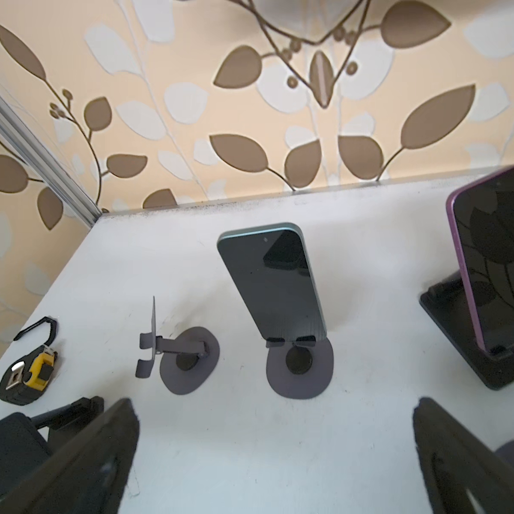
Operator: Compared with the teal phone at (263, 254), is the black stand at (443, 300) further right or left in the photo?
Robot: Right
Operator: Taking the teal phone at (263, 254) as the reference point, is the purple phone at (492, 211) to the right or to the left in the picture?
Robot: Right
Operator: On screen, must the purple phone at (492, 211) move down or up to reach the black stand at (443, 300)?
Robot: Down
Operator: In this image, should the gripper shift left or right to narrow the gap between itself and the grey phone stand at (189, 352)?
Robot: Left
